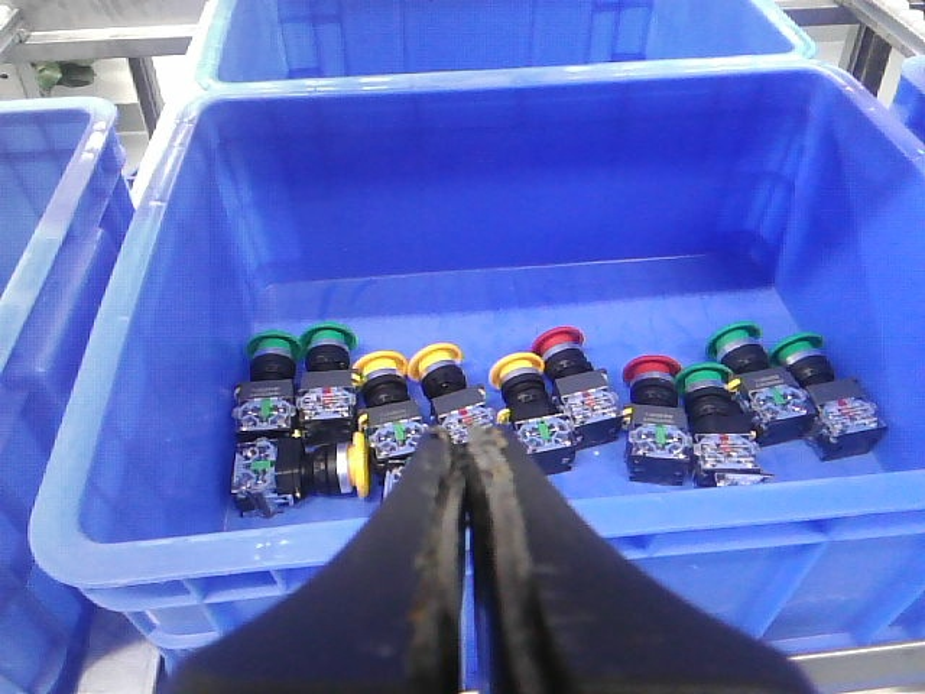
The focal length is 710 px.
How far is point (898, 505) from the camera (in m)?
0.243
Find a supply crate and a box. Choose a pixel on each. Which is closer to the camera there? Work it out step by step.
Supply crate: at (275, 39), depth ~ 69.1 cm
Box: at (65, 210), depth ~ 36.7 cm
Compare the depths: 36.7 < 69.1
Answer: box
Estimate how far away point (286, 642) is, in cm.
6.3
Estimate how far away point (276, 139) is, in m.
0.466
